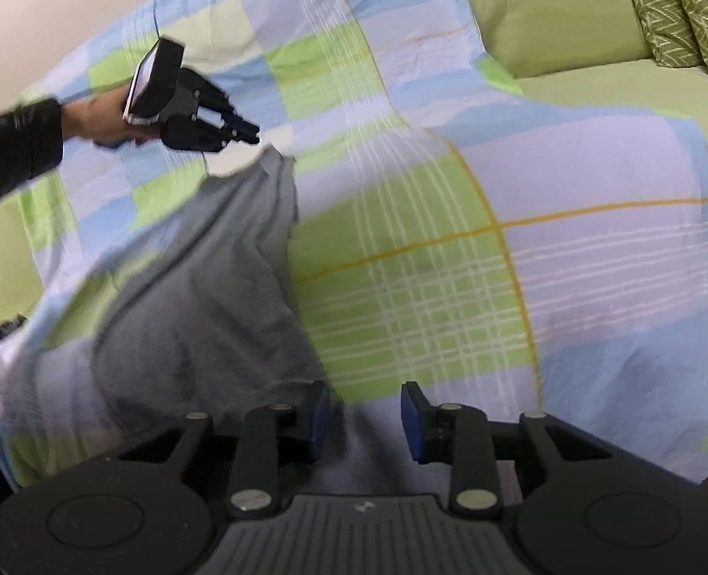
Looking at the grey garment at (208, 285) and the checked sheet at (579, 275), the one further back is the grey garment.
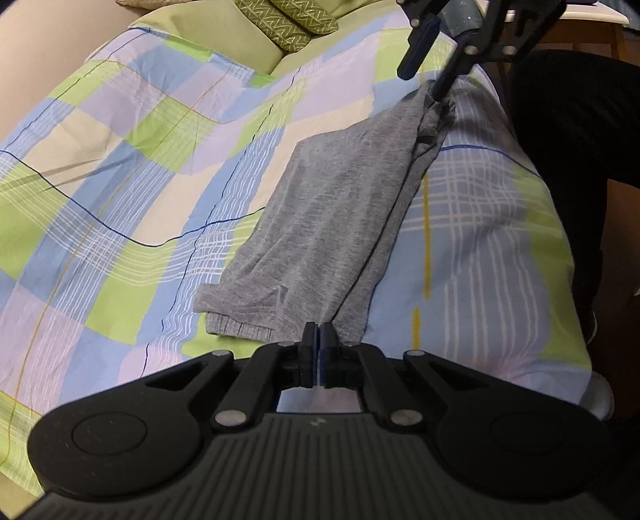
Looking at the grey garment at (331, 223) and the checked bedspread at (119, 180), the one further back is the checked bedspread.
